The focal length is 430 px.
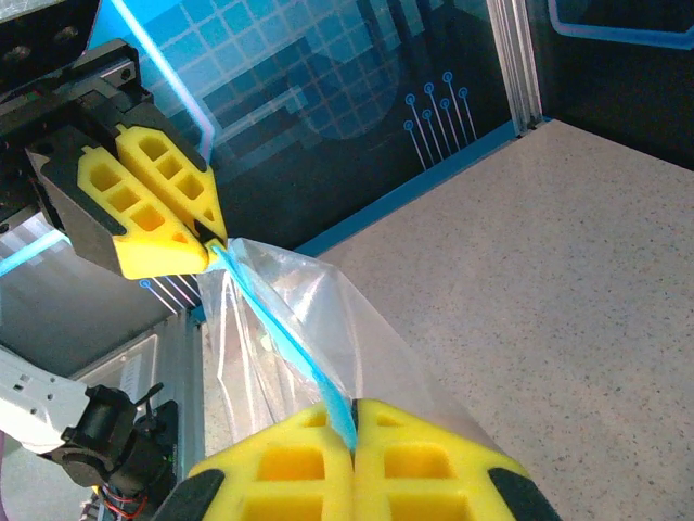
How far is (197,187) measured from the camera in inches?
7.75

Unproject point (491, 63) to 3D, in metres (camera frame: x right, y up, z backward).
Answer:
(0.245, 0.344, -0.721)

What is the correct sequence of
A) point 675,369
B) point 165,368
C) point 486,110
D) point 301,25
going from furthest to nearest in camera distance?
1. point 486,110
2. point 165,368
3. point 301,25
4. point 675,369

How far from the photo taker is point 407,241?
0.66 metres

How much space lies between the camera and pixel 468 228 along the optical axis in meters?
0.62

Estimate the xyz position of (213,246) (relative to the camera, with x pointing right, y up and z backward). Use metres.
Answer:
(-0.060, 0.008, -0.189)

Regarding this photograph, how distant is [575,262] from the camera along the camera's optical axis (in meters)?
0.50

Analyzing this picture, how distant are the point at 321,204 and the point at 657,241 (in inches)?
19.72

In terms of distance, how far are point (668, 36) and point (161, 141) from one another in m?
0.56

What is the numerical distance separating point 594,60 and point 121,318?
2.849 ft

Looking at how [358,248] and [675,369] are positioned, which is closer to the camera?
[675,369]

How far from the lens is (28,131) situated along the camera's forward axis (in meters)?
0.17

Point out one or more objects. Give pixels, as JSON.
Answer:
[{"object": "zipper", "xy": [284, 340]}]

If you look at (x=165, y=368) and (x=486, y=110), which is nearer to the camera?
(x=165, y=368)

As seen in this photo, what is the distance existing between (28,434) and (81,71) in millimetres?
386

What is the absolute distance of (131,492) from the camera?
48.8cm

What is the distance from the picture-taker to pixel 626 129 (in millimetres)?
598

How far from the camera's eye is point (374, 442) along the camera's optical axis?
7.0 centimetres
